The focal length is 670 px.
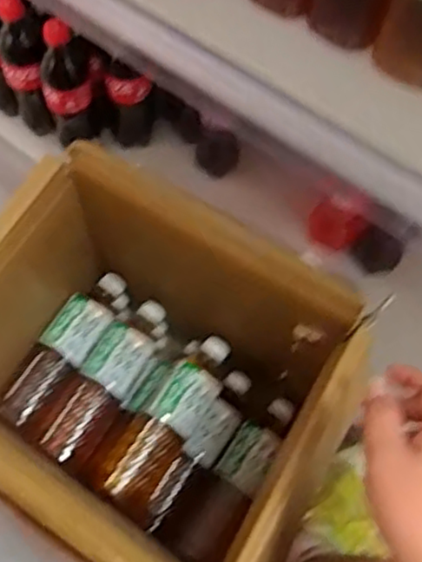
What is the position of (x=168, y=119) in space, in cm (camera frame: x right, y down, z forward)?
(-6.0, -23.0, 91.3)

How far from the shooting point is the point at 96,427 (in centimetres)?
75.7

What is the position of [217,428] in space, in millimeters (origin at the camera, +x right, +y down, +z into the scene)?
(6, 166, 809)

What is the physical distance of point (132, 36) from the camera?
1.897 ft

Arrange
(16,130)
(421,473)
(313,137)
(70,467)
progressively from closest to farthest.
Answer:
(421,473), (313,137), (70,467), (16,130)

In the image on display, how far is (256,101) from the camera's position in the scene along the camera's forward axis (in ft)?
1.738

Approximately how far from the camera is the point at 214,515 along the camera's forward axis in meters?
0.779

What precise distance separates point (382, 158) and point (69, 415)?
445mm

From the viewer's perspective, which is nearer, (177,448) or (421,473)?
(421,473)

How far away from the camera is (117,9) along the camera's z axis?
57.0cm

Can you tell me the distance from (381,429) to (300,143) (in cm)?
23.2

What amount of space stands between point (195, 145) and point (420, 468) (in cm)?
61.9

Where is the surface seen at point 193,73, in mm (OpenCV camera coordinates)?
(-16, -180, 554)

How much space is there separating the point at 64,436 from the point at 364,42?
510 mm

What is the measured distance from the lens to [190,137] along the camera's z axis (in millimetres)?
921

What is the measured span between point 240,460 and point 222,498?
4.4 cm

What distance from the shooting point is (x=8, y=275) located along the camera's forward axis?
683 millimetres

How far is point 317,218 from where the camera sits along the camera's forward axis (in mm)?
885

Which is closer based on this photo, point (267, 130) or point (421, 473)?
point (421, 473)

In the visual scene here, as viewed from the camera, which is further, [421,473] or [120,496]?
[120,496]

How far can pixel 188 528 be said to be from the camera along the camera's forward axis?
77.5 centimetres

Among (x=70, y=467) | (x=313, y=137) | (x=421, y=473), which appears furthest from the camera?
(x=70, y=467)

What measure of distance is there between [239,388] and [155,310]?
14.1 cm
